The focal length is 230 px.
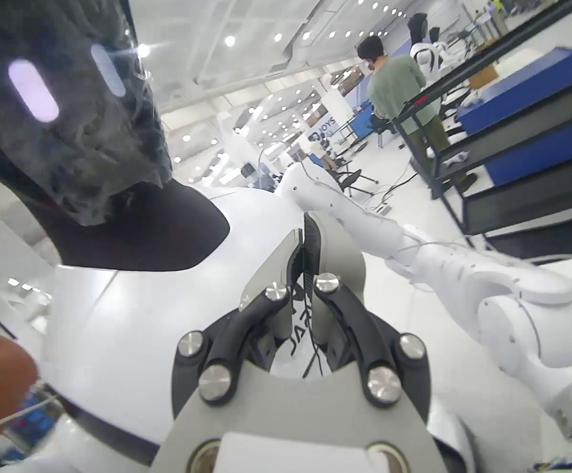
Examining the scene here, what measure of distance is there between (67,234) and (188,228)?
107mm

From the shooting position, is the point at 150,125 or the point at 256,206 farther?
the point at 256,206

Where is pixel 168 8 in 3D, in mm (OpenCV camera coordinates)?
(-1585, -3046, 2780)

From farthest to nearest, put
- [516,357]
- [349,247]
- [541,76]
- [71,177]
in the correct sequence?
1. [541,76]
2. [516,357]
3. [71,177]
4. [349,247]

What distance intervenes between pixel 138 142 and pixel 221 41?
506.4 centimetres

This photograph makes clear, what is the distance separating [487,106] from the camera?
3.897 ft

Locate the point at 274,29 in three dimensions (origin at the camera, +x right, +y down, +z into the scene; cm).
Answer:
(-23.1, -418.6, 432.1)

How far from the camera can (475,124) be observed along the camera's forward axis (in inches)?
49.92

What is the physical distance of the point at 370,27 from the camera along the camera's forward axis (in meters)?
5.30

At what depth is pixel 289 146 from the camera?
225.35 inches

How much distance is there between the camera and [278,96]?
228.34 inches

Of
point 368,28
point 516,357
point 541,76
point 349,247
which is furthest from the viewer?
point 368,28

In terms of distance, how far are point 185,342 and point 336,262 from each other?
6.4 cm

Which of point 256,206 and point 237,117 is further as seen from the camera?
point 237,117

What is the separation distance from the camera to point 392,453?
4.8 centimetres

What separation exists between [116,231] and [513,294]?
1.267ft

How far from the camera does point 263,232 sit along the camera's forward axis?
253mm

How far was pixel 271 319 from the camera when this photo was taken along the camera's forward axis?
3.22 inches

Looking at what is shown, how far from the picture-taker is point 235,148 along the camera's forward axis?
541.9 cm

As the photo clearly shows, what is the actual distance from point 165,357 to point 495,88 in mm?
2070

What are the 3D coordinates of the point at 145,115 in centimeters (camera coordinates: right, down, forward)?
(-11.8, -10.3, 18.9)

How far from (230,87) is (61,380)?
6.09 m

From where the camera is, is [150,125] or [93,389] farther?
[150,125]
